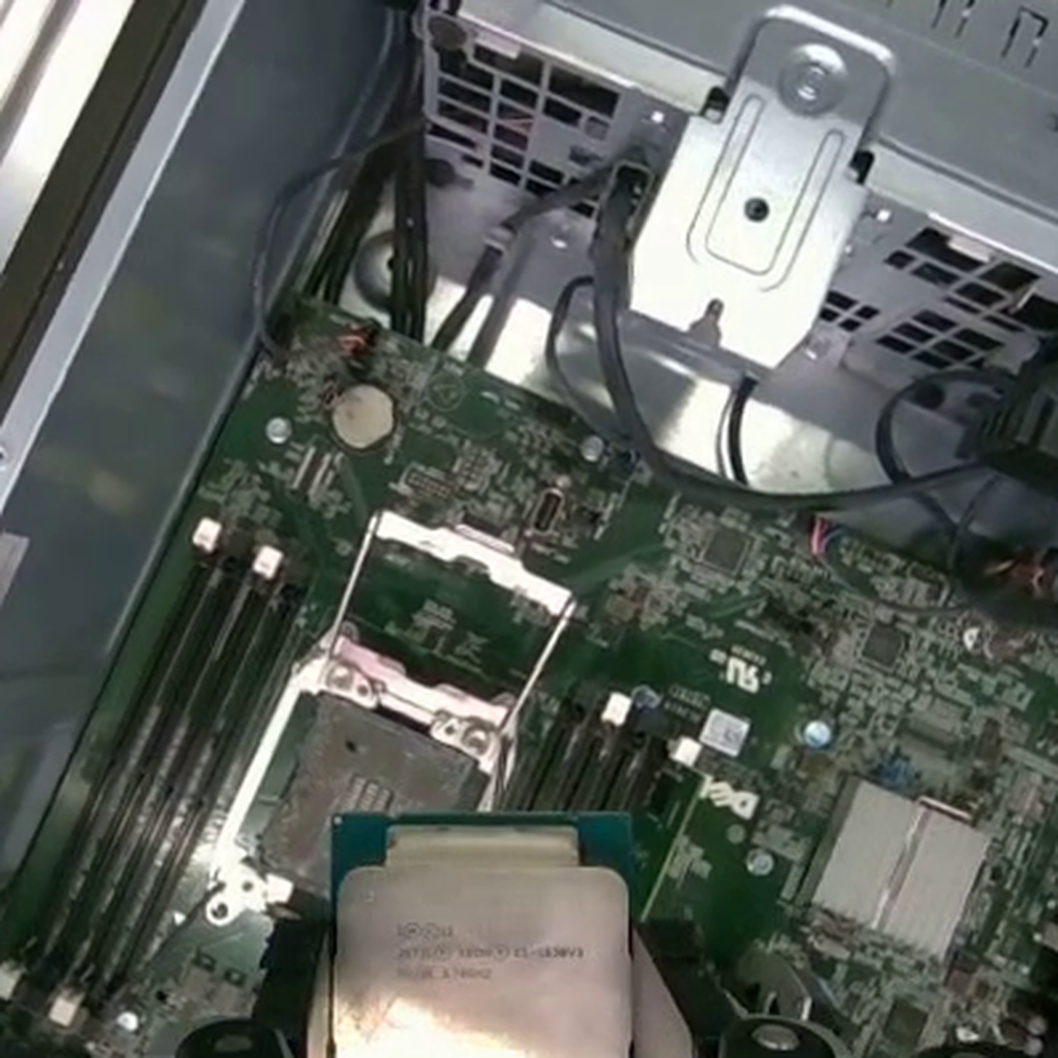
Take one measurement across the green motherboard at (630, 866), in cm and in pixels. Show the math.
Physical size: about 30.4 cm
Endpoints: (127, 643), (1024, 1041)
Apparent size = sqrt((1024 - 127)^2 + (1041 - 643)^2) = 981 px
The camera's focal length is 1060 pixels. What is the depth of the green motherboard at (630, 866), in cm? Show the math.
Distance = focal length * physical size / apparent size = 1060 * 30.4 / 981 = 32.8 cm
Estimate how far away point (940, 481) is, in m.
0.316
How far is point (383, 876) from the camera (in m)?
0.154
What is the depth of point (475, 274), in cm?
35.7
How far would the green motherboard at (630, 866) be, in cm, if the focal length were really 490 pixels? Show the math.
Distance = focal length * physical size / apparent size = 490 * 30.4 / 981 = 15.2 cm
